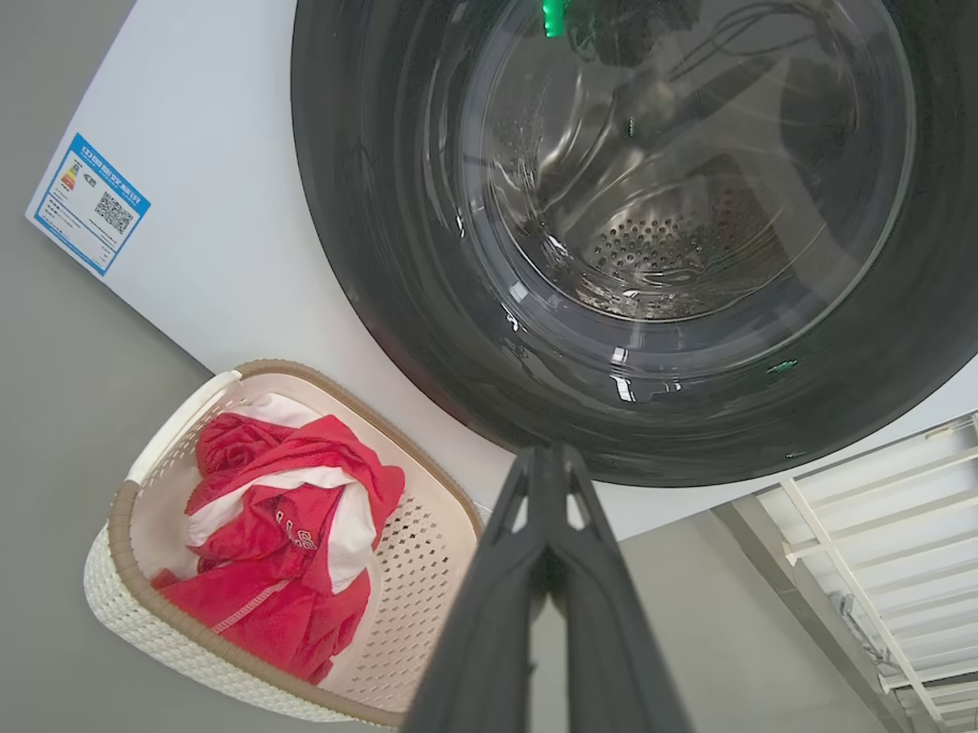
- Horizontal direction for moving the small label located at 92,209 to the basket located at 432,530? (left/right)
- right
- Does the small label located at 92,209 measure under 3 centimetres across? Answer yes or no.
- no
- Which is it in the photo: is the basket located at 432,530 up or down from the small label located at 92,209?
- down
